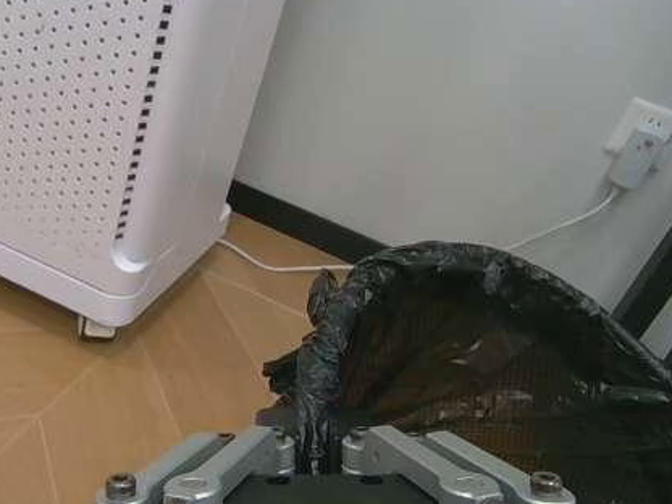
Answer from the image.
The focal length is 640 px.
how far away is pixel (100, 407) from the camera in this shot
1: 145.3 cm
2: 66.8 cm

2

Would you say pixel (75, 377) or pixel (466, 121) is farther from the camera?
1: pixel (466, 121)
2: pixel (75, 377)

1

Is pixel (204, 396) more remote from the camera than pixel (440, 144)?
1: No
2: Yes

1

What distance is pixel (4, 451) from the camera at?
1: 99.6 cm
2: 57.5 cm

2

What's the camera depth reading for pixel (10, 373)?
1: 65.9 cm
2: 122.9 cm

1

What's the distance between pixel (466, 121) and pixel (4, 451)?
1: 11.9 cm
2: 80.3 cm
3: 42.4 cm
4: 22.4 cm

2

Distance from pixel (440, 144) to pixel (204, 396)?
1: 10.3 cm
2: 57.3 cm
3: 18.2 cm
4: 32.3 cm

2

